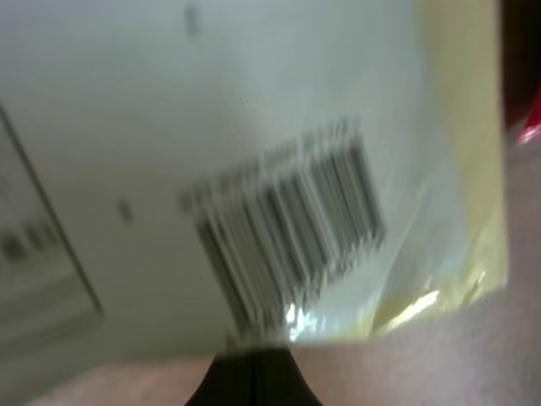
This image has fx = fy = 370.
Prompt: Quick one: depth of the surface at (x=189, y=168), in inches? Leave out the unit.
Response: 3.5

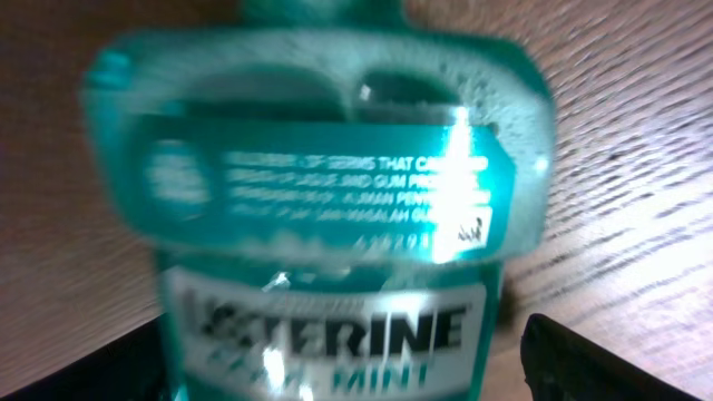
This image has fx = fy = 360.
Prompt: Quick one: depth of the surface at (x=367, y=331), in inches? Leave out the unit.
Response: 2.4

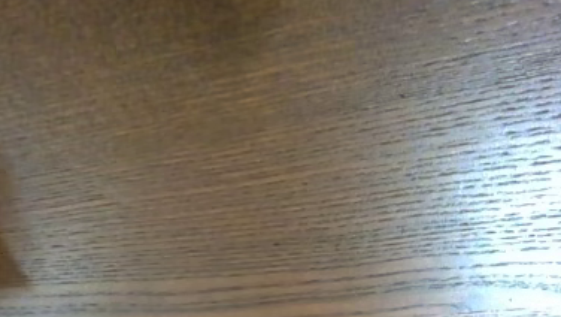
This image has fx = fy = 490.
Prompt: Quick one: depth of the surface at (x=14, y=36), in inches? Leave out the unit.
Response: 5.5

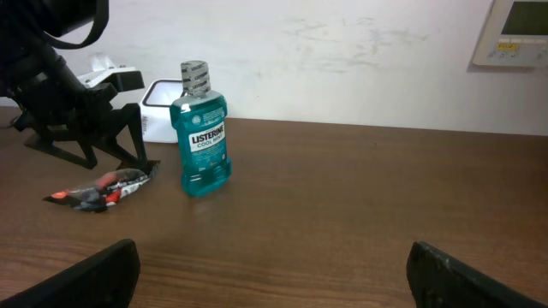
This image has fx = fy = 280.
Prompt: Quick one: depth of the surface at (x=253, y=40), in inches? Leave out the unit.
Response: 21.9

